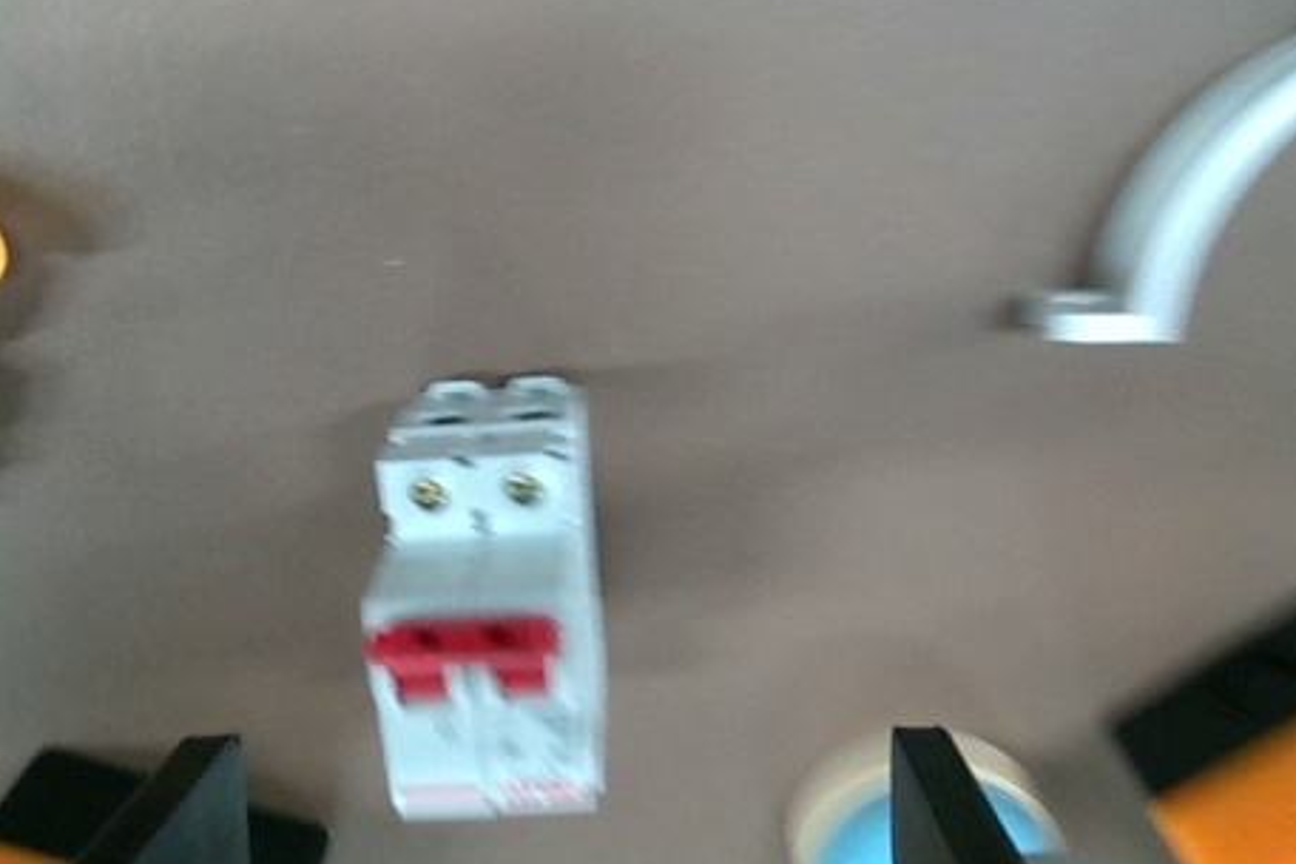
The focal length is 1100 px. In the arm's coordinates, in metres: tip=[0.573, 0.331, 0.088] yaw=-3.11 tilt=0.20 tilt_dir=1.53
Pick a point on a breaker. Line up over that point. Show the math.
Breaker: pixel (484, 635)
Spot straight below the gripper: (578, 646)
Error right in the image ≈ -0.015 m
Error up in the image ≈ 0.004 m
Image right, in the arm's axes = (cos(yaw), sin(yaw)) = (cos(-3.11), sin(-3.11)) = (-1.000, -0.032)
Image up, in the arm's axes = (-sin(yaw), cos(yaw)) = (0.032, -1.000)
Move = error right × image right + error up × image up = -0.015 × (-1.000, -0.032) + 0.004 × (0.032, -1.000) = (0.015, -0.004) m
Target = tip + move = (0.573, 0.331) + (0.015, -0.004) = (0.588, 0.327) m
Length of the move = √(0.015² + (-0.004)²) = 0.016 m
Lined up before the move (within 0.02 m)? 0.016 < 0.02, so yes
